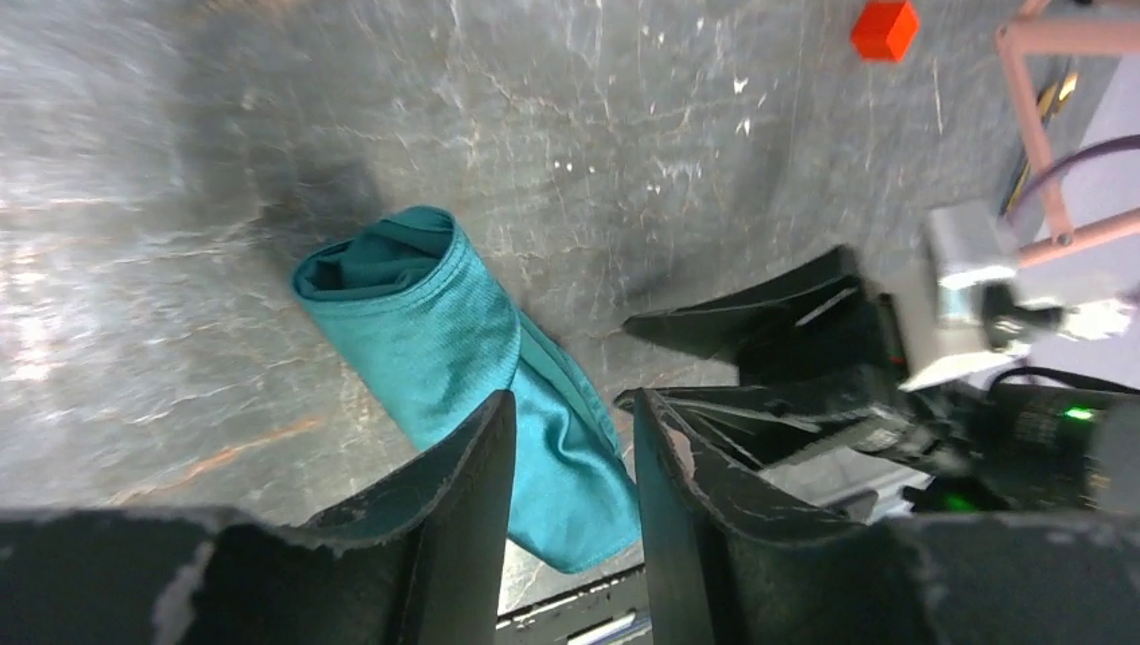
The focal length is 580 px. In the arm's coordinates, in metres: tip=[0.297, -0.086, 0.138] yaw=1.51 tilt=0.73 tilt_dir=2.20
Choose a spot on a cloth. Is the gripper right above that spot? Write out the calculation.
Cloth: at (413, 312)
Spot straight below the gripper: (454, 304)
Gap right in the picture: about -0.014 m
Gap up in the picture: about 0.000 m
Picture right, in the arm's axes = (cos(yaw), sin(yaw)) = (cos(1.51), sin(1.51)) = (0.061, 0.998)
Picture up, in the arm's axes = (-sin(yaw), cos(yaw)) = (-0.998, 0.061)
Move = gap right * picture right + gap up * picture up = -0.014 * (0.061, 0.998) + 0.000 * (-0.998, 0.061) = (-0.001, -0.014) m
Target = tip + move = (0.297, -0.086) + (-0.001, -0.014) = (0.296, -0.100) m
Distance to move = sqrt((-0.001)^2 + (-0.014)^2) = 0.014 m
Lined up (within 0.02 m)? 0.014 < 0.02, so yes
